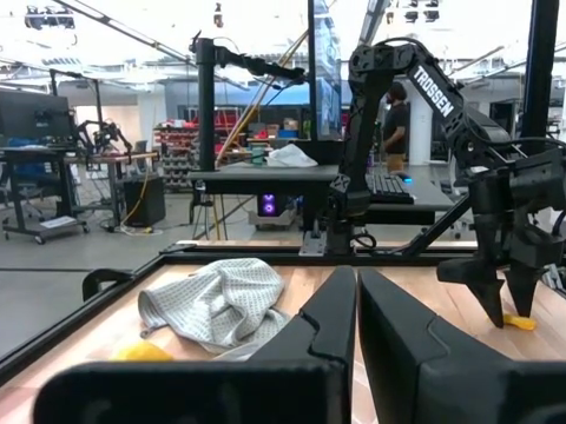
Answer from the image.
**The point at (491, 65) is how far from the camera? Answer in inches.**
168.7 in

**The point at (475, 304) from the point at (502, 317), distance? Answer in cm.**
7.2 cm

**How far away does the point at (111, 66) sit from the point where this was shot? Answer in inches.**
197.6 in

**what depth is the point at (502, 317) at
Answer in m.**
0.509 m

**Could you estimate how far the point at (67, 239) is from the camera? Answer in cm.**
382.3 cm

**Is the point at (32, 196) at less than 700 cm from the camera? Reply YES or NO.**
YES

